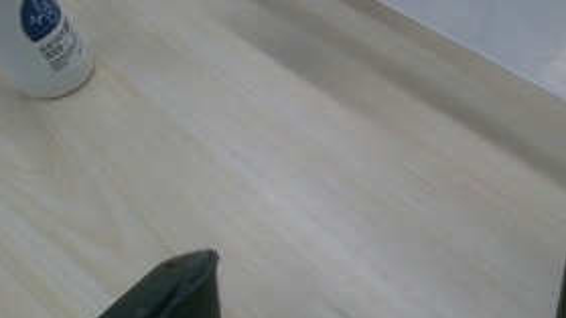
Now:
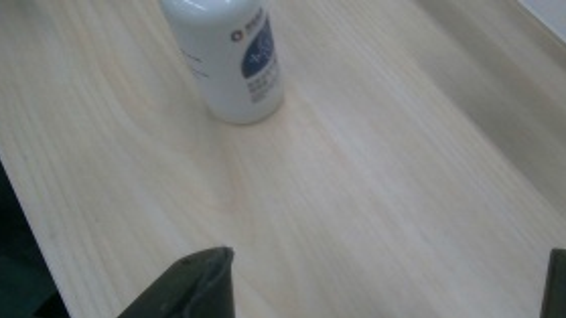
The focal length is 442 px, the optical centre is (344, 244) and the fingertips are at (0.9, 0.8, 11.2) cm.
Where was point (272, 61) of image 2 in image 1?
[62, 27]
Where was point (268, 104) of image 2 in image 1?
[76, 74]
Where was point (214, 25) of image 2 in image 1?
out of view
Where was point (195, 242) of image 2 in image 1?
[16, 205]
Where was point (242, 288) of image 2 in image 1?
[63, 231]
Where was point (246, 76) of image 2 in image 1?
[34, 40]
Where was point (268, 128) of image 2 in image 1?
[82, 98]
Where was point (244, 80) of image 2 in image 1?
[33, 44]
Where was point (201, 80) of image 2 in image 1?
out of view
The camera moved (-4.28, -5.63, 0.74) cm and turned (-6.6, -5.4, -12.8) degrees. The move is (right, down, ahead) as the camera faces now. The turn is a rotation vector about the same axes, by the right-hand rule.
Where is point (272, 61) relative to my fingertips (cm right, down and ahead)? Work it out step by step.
In image 1: (62, 27)
Lens distortion: small
Corrected for the turn = (62, 27) rotated by (6.6, 5.4, 12.8) degrees = (160, -82)
Shift in y = -82 − 61 = -143 px
Pixels from centre = -82 − 244 = -326 px
Depth = (focal length × move down − pixels from centre × move ahead) ÷ shift = (442 × (-5.63) − (-326) × 0.74) ÷ (-143) = (-2488.46 − (-241.24)) ÷ (-143) = -2247.22 ÷ (-143) = 15.7 cm
Right of the camera = (x − centre x) × depth ÷ focal length = (272 − 344) × 15.7 ÷ 442 = -2.6 cm
Down from the camera = (y − centre y) × depth ÷ focal length = (61 − 244) × 15.7 ÷ 442 = -6.5 cm
Offset = (right, down, depth) − fingertips = (-2.6, -6.5, 15.7) − (0.9, 0.8, 11.2) = (-3.5, -7.3, 4.5) cm
Would closing now pinch that exact spot? no
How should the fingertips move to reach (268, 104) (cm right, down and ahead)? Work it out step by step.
In image 1: (76, 74)
Lens distortion: small
Corrected for the turn = (76, 74) rotated by (6.6, 5.4, 12.8) degrees = (165, -30)
Shift in y = -30 − 104 = -134 px
Pixels from centre = -30 − 244 = -274 px
Depth = (focal length × move down − pixels from centre × move ahead) ÷ shift = (442 × (-5.63) − (-274) × 0.74) ÷ (-134) = (-2488.46 − (-202.76)) ÷ (-134) = -2285.7 ÷ (-134) = 17.1 cm
Right of the camera = (x − centre x) × depth ÷ focal length = (268 − 344) × 17.1 ÷ 442 = -2.9 cm
Down from the camera = (y − centre y) × depth ÷ focal length = (104 − 244) × 17.1 ÷ 442 = -5.4 cm
Offset = (right, down, depth) − fingertips = (-2.9, -5.4, 17.1) − (0.9, 0.8, 11.2) = (-3.8, -6.2, 5.9) cm
Would closing now pinch that exact spot? no
